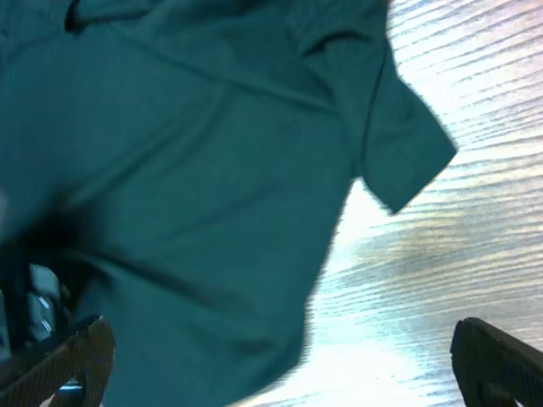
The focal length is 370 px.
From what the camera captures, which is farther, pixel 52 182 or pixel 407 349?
pixel 52 182

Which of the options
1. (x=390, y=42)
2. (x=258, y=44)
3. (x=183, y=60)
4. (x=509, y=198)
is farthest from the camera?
(x=183, y=60)

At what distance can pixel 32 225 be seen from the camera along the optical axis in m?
0.391

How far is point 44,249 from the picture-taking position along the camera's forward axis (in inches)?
15.23

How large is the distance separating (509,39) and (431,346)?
0.768 feet

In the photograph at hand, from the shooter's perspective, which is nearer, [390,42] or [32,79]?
[390,42]

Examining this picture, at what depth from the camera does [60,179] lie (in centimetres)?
38.0

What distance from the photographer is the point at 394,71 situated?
0.277 meters

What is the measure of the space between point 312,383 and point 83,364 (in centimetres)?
26.3

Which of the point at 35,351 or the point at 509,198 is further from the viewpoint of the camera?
the point at 509,198

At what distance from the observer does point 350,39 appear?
11.15 inches

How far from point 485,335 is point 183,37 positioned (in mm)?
327

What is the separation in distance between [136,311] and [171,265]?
0.061 meters

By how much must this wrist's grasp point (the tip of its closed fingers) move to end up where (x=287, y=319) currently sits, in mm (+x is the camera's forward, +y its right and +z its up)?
(217, 12, -64)

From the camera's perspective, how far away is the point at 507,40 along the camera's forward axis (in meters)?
0.256

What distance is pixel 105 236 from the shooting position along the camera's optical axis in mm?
365

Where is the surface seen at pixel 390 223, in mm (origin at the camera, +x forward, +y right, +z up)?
(284, 93, -15)

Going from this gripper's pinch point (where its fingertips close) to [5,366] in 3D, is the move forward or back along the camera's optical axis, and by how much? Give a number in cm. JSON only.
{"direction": "back", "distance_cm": 2.9}

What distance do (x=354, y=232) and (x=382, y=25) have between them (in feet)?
0.531

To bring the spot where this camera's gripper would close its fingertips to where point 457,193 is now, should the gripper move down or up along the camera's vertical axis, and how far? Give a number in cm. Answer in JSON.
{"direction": "up", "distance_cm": 4.2}

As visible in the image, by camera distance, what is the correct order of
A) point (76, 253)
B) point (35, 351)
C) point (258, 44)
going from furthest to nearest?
1. point (76, 253)
2. point (258, 44)
3. point (35, 351)

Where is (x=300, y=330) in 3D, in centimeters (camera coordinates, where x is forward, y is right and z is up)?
(30.9, 2.5, -10.7)

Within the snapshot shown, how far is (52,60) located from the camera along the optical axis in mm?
379

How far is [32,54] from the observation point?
38.6cm

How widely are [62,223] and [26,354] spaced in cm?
35.1

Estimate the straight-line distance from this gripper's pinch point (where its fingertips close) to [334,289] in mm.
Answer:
213

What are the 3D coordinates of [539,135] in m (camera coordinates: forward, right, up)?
(0.252, 0.190, 0.048)
